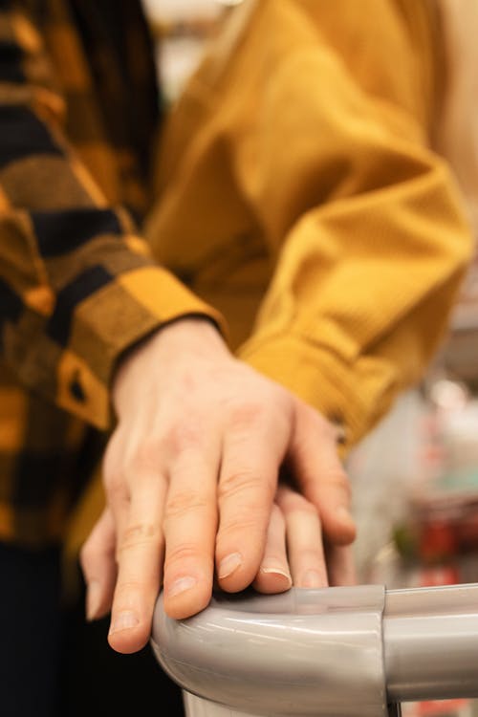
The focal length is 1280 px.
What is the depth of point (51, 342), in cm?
68.0
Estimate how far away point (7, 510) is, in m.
0.826
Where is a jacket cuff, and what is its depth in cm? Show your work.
Pixel: (119, 335)
Endpoints: (58, 403), (171, 275)
Size in the image = sqrt((171 - 58)^2 + (403 - 275)^2) = 171 px
True size ≈ 8.5 cm
Distance = focal length * true size / size in the image = 1280 * 8.5 / 171 = 63.6 cm
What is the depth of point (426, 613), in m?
0.401
